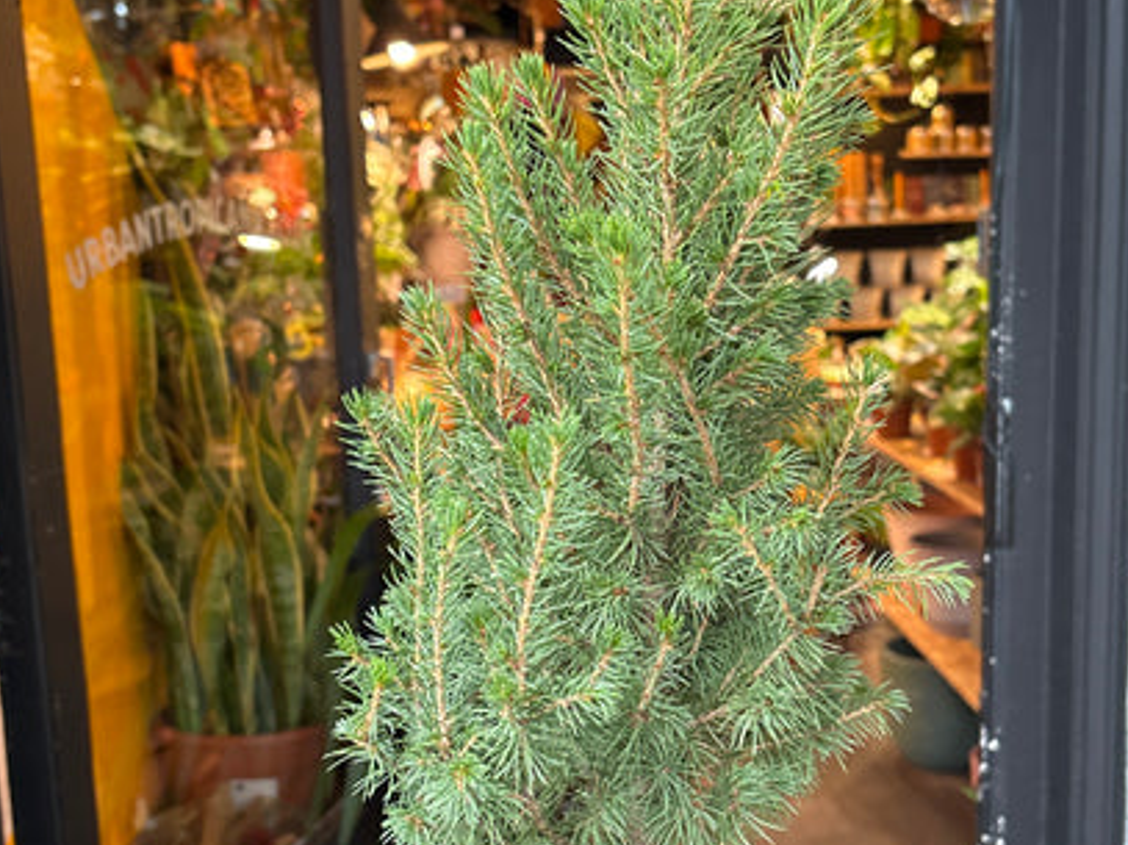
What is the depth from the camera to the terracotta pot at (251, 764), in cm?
221.1
